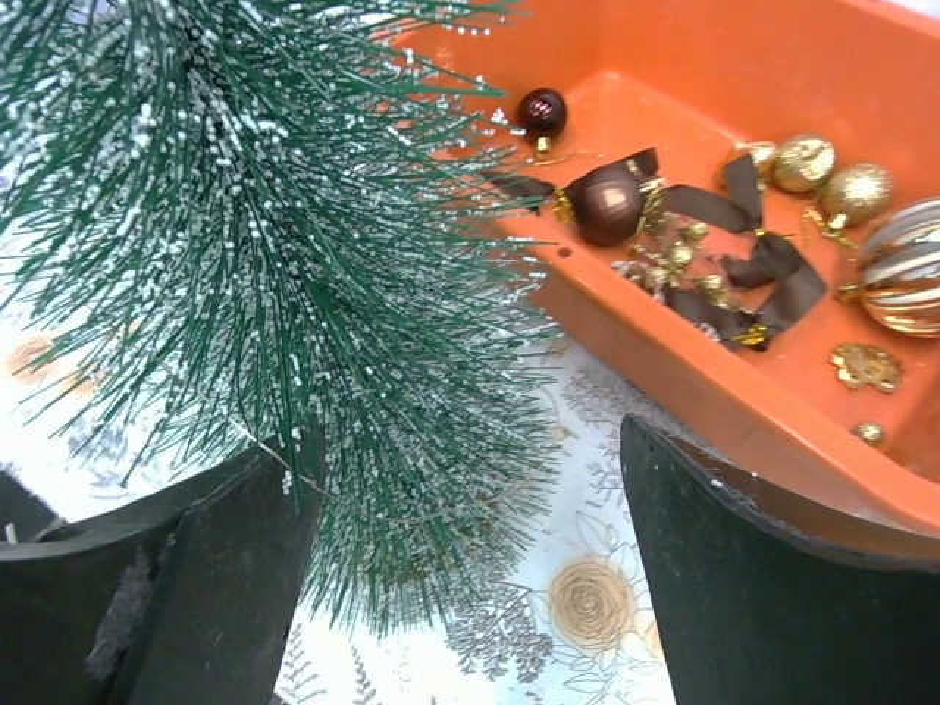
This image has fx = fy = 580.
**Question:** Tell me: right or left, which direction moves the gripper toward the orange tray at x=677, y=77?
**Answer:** right

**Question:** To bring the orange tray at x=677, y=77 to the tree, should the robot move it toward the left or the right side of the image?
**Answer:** left

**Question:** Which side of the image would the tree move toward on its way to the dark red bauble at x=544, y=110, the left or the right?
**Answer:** right

